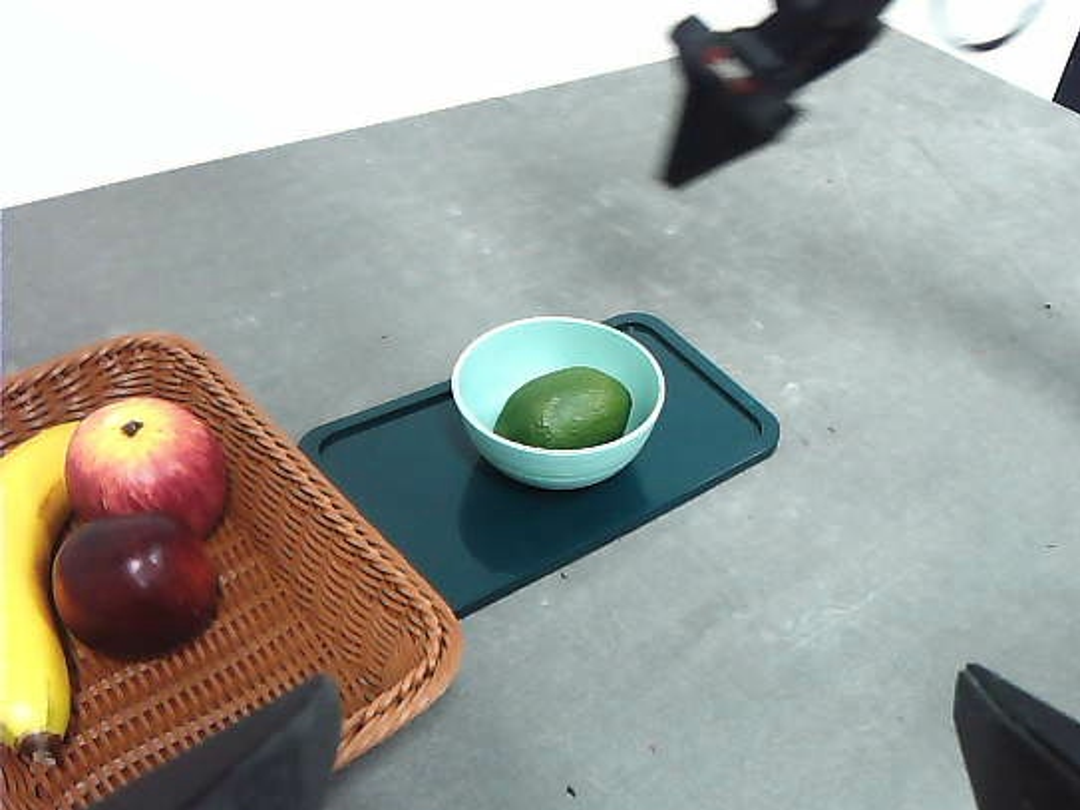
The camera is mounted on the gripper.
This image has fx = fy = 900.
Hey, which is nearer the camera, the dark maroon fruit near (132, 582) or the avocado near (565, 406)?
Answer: dark maroon fruit
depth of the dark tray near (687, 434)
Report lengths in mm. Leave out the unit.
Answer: 571
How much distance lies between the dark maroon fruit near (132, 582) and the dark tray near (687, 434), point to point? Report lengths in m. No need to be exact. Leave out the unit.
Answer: 0.31
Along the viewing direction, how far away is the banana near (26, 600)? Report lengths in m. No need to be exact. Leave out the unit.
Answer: 0.39
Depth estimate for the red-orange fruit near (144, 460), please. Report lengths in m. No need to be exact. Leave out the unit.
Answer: 0.42
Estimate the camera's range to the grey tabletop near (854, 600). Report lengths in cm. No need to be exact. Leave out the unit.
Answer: 50
